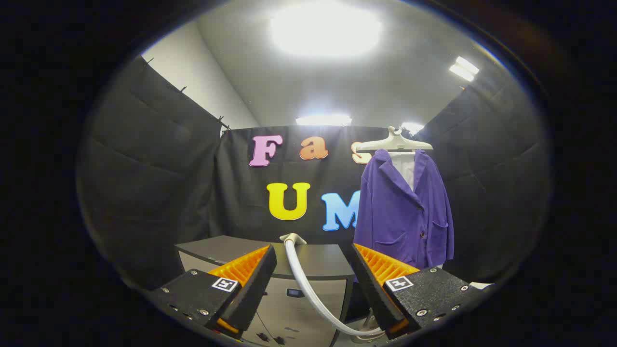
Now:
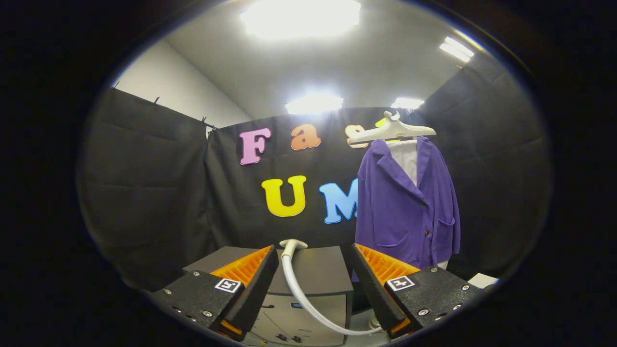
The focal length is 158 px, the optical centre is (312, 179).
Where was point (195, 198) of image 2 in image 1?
[200, 189]
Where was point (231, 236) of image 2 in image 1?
[228, 232]
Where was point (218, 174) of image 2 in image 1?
[226, 171]
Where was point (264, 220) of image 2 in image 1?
[264, 221]
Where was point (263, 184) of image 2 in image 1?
[268, 186]
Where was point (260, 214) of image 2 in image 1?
[261, 215]
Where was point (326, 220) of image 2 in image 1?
[324, 227]
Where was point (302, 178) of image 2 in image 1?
[307, 185]
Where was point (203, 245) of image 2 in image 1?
[197, 236]
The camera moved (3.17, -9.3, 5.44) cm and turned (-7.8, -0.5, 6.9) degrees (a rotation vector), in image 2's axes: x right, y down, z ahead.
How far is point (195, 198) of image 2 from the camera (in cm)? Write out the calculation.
In image 1: (200, 189)
Lens distortion: too large to triangulate
Depth by eye ≈ 83.1 cm
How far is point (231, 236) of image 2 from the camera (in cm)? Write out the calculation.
In image 1: (228, 232)
Lens distortion: too large to triangulate
Depth by eye ≈ 92.8 cm
